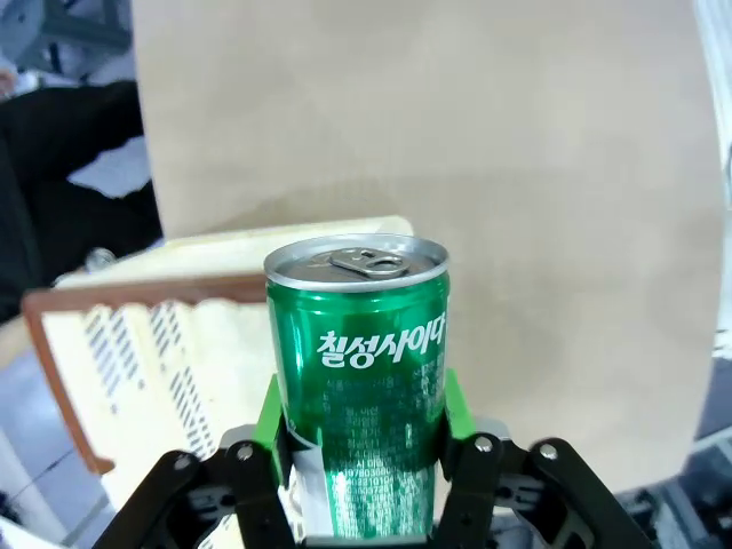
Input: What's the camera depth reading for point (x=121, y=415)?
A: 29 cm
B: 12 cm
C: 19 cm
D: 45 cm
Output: A
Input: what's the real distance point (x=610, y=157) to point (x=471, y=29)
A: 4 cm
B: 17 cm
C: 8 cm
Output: B
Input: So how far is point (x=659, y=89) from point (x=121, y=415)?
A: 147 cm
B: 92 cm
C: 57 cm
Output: C
